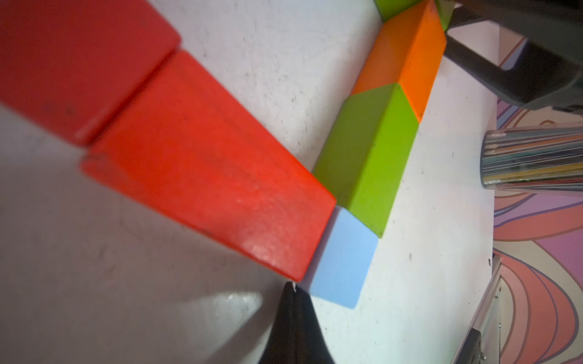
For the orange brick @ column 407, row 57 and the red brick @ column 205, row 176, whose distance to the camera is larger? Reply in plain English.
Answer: The orange brick is more distant.
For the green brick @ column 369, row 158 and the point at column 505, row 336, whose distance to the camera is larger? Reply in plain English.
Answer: The point at column 505, row 336 is more distant.
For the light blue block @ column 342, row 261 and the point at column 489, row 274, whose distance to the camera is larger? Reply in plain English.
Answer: The point at column 489, row 274 is more distant.
